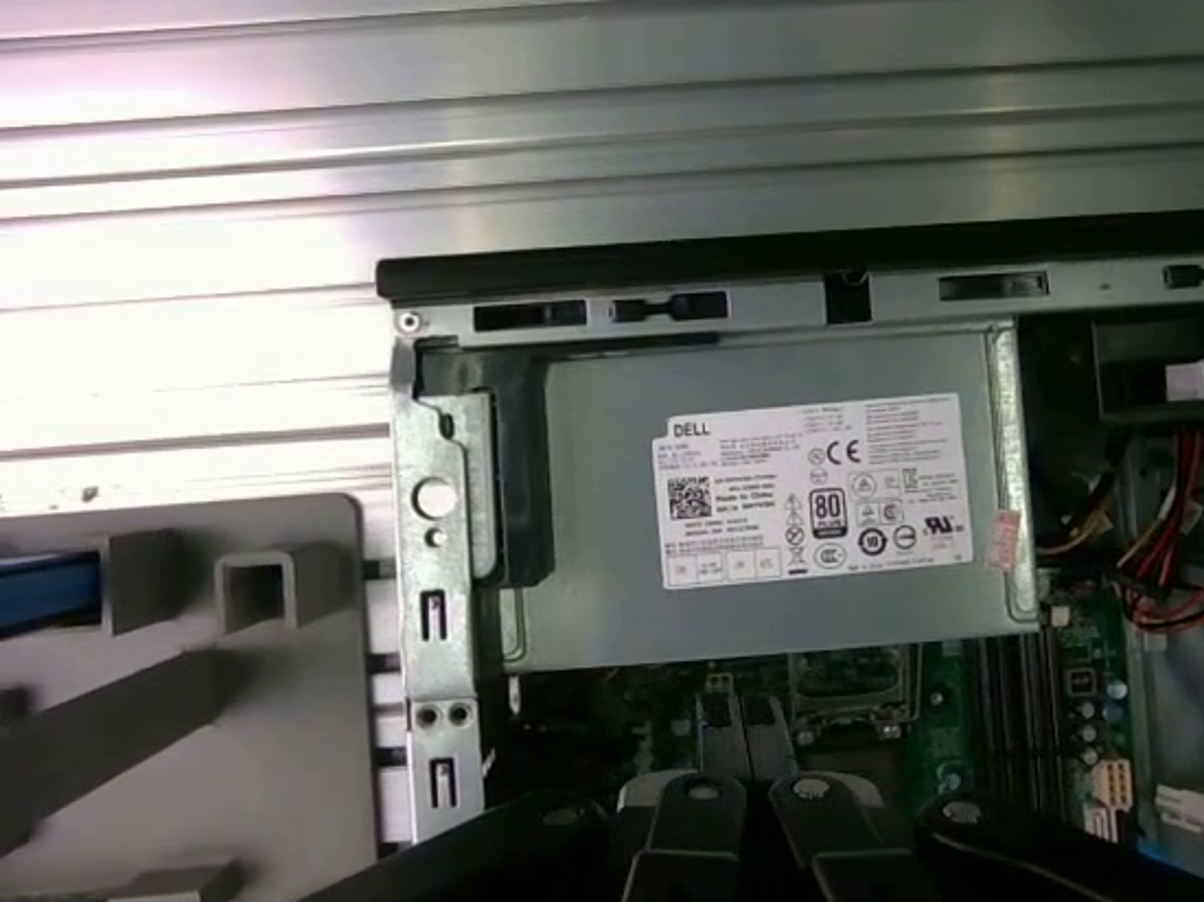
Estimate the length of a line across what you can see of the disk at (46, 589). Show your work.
Physical size ~ 2.5 cm
Endpoints: (43, 557), (50, 627)
Apparent size = sqrt((50 - 43)**2 + (627 - 557)**2) = 70 px
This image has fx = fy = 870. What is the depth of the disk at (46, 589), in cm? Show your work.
Distance = focal length * physical size / apparent size = 870 * 2.5 / 70 = 31.1 cm
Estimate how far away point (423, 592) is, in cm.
19.8
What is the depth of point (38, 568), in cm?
30.0
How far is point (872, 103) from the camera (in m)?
0.383
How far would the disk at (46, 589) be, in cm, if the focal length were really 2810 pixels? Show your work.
Distance = focal length * physical size / apparent size = 2810 * 2.5 / 70 = 100.4 cm
